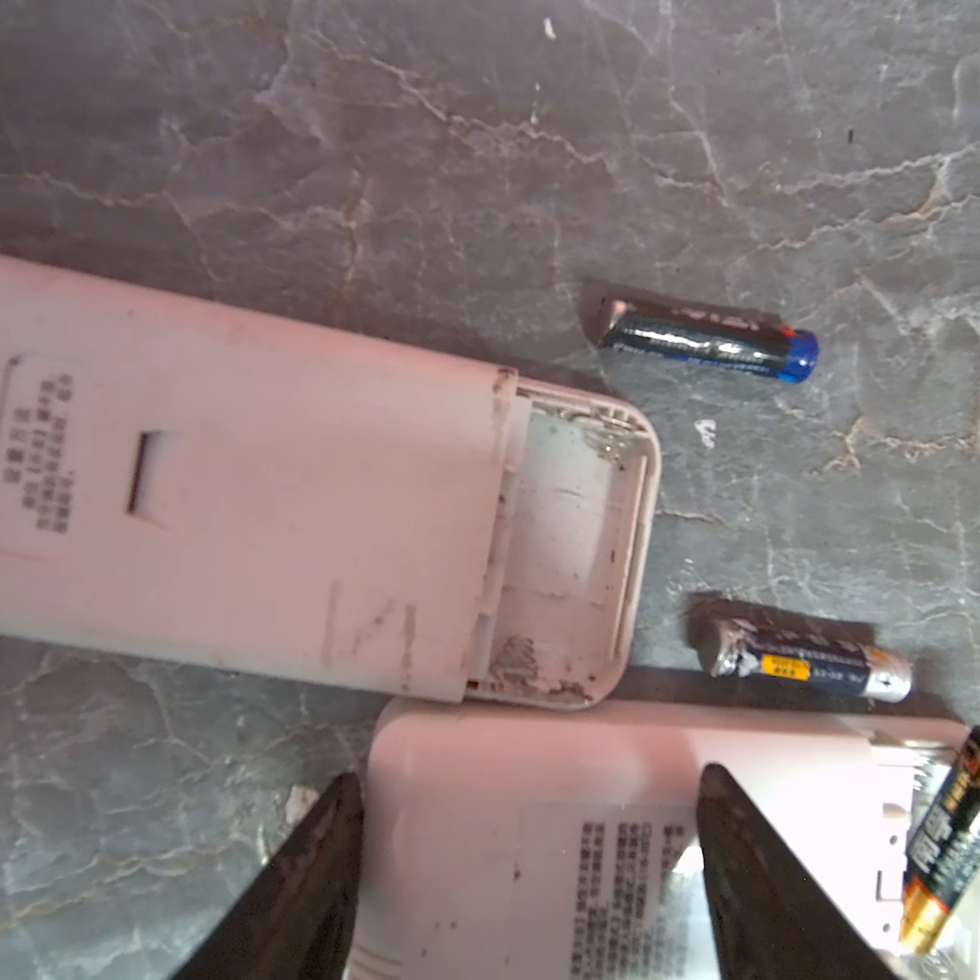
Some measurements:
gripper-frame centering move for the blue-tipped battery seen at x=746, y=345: right 0.042 m / up 0.063 m
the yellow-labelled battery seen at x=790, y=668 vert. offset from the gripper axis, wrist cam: up 0.011 m
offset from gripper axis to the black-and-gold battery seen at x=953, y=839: right 0.082 m / down 0.016 m
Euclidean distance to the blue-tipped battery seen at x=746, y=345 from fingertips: 0.087 m
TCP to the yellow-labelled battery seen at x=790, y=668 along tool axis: 0.019 m
